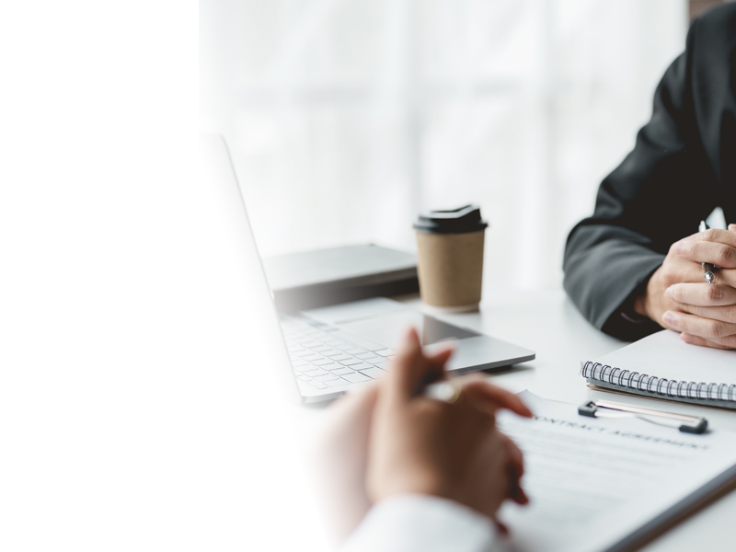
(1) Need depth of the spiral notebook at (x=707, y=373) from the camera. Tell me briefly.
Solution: The depth is 85.2 centimetres.
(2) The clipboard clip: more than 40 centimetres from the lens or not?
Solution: yes
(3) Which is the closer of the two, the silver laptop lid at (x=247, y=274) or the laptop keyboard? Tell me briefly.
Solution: the silver laptop lid
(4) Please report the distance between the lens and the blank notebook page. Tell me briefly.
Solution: About 88.6 centimetres from the camera.
